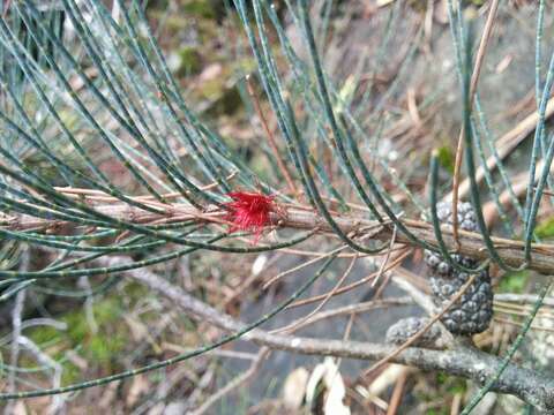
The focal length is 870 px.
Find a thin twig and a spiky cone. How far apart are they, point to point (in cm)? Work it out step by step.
Thin twig: pixel (270, 138), depth ≈ 23.0 cm
Spiky cone: pixel (454, 280), depth ≈ 24.3 cm
Difference across the image ≈ 6.4 cm
Depth difference = 24.3 - 23.0 = 1.3 cm
Total distance = √(difference across the image² + depth difference²) = √(6.4² + 1.3²) = 6.5 cm
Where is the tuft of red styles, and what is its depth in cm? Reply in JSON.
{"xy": [249, 211], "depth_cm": 20.3}
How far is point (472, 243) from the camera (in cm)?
21.7
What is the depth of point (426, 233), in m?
0.219
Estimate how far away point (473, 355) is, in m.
0.245
